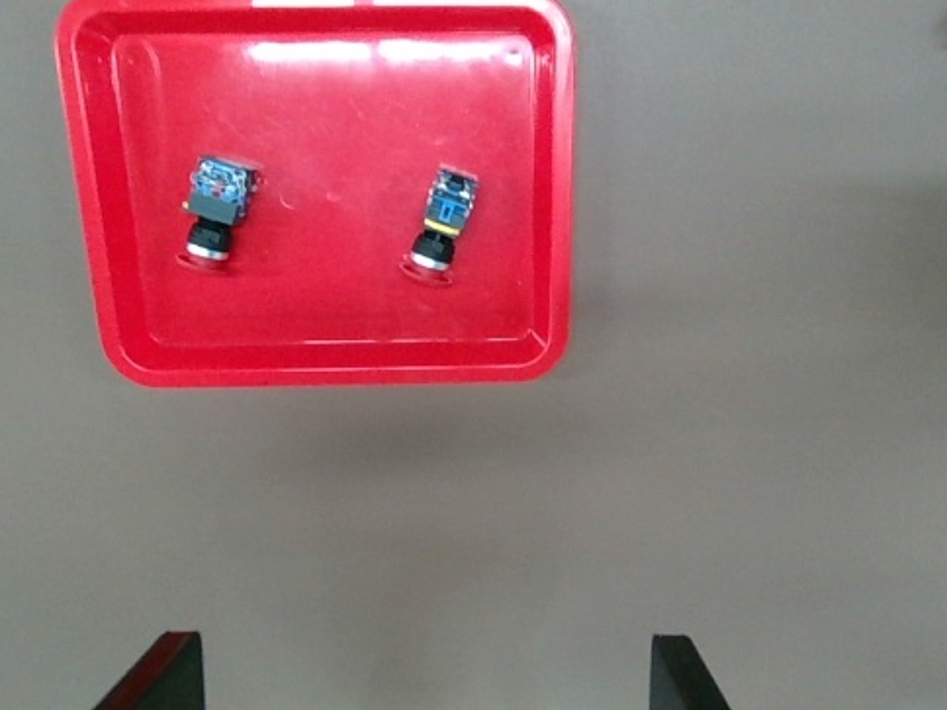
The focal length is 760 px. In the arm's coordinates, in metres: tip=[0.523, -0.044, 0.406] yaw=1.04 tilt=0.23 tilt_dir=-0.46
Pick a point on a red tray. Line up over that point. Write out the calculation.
Red tray: pixel (315, 349)
Going straight down, the gripper lands at: (452, 272)
Gap right in the image: about -0.102 m
Gap up in the image: about -0.053 m
Image right, in the arm's axes = (cos(yaw), sin(yaw)) = (cos(1.04), sin(1.04)) = (0.506, 0.862)
Image up, in the arm's axes = (-sin(yaw), cos(yaw)) = (-0.862, 0.506)
Move = gap right * image right + gap up * image up = -0.102 * (0.506, 0.862) + (-0.053) * (-0.862, 0.506) = (-0.006, -0.115) m
New position = tip + move = (0.523, -0.044) + (-0.006, -0.115) = (0.517, -0.159) m
Distance to move = sqrt((-0.006)^2 + (-0.115)^2) = 0.115 m
Lined up already (within 0.02 m)? 0.115 >= 0.02, so no
